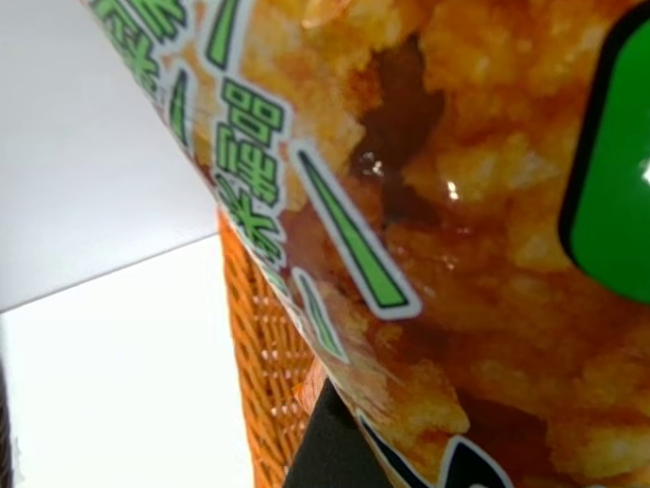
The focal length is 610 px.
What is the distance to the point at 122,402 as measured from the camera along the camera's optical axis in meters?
0.417

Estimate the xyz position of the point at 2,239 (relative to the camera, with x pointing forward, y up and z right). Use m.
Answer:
(0.380, 0.002, -0.181)

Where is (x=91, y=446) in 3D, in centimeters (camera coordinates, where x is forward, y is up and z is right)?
(41.8, -13.2, -14.9)

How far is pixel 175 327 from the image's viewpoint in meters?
0.415

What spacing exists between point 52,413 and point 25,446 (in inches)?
1.14

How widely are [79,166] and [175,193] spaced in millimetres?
54

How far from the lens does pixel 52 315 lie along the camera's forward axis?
46.5 cm

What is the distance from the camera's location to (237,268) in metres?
0.288

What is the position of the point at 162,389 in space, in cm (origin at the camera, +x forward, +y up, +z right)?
(40.6, -9.3, -10.1)

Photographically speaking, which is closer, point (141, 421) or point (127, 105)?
point (127, 105)

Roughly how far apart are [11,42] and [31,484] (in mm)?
313

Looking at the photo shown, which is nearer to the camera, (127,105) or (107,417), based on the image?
(127,105)

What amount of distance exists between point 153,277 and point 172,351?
0.177ft

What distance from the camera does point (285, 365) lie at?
28.2cm

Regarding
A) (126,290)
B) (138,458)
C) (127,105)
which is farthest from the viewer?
(126,290)

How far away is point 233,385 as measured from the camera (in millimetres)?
383

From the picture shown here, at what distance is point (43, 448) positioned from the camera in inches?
17.10

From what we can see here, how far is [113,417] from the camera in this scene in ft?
1.368

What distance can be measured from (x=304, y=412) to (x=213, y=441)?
4.87 inches

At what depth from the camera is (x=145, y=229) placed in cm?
39.9

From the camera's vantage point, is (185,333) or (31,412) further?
(31,412)

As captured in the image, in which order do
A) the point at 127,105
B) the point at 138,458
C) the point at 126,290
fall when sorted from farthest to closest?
the point at 126,290 > the point at 138,458 > the point at 127,105

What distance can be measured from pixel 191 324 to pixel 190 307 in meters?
0.012
